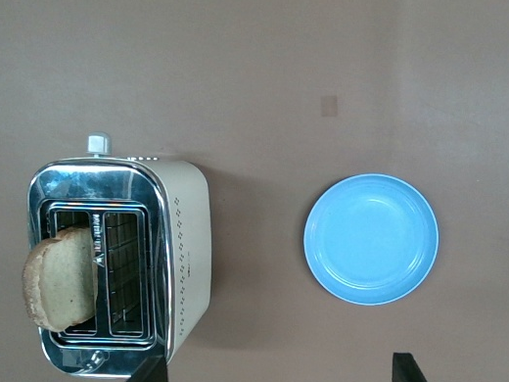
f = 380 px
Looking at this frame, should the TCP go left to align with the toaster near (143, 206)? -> Yes
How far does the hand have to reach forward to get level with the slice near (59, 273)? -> 21.9 cm
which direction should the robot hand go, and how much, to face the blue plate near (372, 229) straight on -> Right by 10.9 cm / up by 1.1 cm
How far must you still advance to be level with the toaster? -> 23.6 cm
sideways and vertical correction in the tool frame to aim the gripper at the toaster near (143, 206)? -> Left by 16.0 cm / up by 5.6 cm
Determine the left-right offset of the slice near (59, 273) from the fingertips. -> Left by 24.3 cm
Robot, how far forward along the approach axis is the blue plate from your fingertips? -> 41.3 cm
